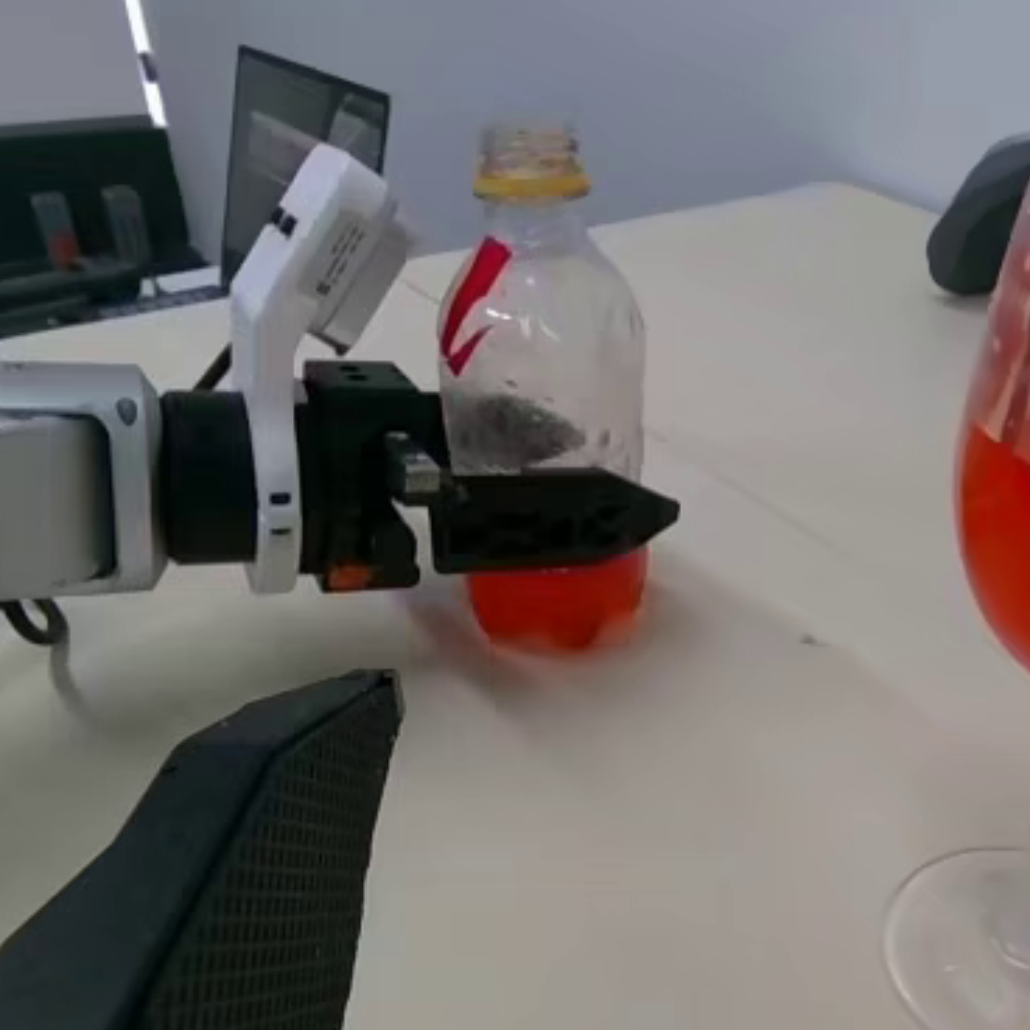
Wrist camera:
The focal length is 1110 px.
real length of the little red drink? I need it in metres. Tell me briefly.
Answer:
0.056m end to end.
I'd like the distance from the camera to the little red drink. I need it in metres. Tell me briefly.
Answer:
That's 0.356m.
